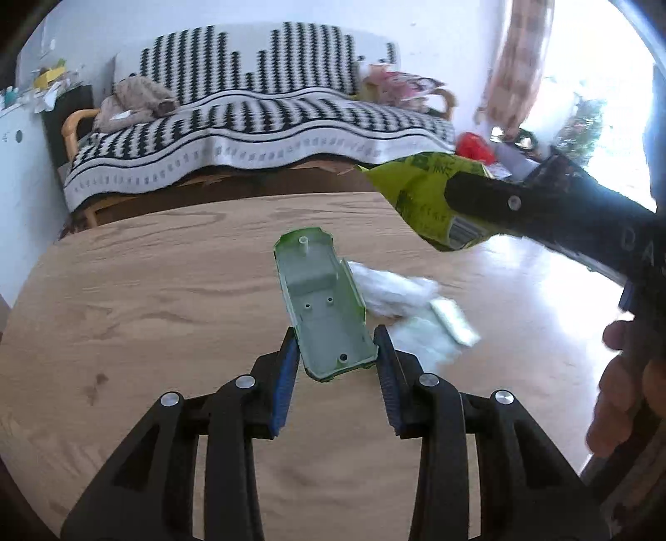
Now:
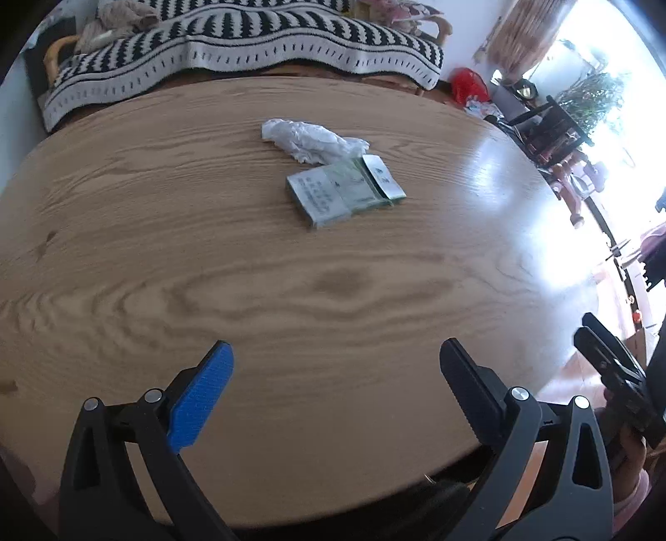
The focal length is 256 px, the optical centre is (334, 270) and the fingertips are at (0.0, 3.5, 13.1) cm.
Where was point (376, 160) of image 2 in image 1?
[450, 305]
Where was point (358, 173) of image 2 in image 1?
[437, 325]
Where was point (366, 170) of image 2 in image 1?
[443, 318]
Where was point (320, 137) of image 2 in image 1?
[396, 288]
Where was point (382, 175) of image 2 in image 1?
[457, 321]
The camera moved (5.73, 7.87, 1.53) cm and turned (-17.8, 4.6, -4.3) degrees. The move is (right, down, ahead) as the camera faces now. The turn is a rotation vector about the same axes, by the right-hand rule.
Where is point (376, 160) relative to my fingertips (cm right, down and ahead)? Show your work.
In image 1: (450, 305)
Lens distortion: too large to triangulate
Estimated depth ≈ 24.5 cm
Right of the camera ≈ 4.4 cm
Down from the camera ≈ -11.5 cm
Offset = (right, down, depth) − fingertips = (4.4, -11.5, 24.5) − (0.0, 3.5, 13.1) = (4.4, -15.0, 11.4) cm
Would the fingertips close on that exact spot? no
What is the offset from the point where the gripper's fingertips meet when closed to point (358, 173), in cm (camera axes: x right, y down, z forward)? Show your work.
In image 1: (437, 325)
Lens distortion: too large to triangulate
Estimated depth ≈ 23.3 cm
Right of the camera ≈ 2.3 cm
Down from the camera ≈ -9.3 cm
Offset = (right, down, depth) − fingertips = (2.3, -9.3, 23.3) − (0.0, 3.5, 13.1) = (2.3, -12.8, 10.2) cm
Would the fingertips close on that exact spot? no
